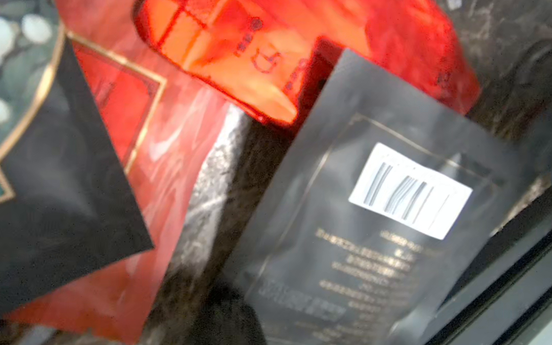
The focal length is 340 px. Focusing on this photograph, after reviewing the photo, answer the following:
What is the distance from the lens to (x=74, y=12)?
0.189ft

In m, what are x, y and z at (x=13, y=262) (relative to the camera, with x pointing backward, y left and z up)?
(-0.065, 0.052, -0.017)

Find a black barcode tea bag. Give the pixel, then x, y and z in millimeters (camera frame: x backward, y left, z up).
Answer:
[359, 242], at (-96, -21, -16)

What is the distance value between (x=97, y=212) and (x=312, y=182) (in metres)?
0.049

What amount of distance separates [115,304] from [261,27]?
0.069m

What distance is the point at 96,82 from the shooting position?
64 mm

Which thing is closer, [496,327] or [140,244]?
[140,244]

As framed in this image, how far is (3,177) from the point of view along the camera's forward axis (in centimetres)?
5.8

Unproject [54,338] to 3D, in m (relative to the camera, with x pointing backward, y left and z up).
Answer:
(-0.079, 0.052, -0.036)

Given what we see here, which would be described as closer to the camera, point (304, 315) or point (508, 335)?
point (304, 315)

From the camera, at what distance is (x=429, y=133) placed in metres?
0.090

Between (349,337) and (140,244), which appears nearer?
(140,244)

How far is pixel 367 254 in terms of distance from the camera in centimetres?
9.9

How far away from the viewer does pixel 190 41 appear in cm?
6.8

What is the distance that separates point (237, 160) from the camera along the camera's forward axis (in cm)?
9.1

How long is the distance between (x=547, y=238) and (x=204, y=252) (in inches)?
6.69

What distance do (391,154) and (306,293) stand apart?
1.63 inches

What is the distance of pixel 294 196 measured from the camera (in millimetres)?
86
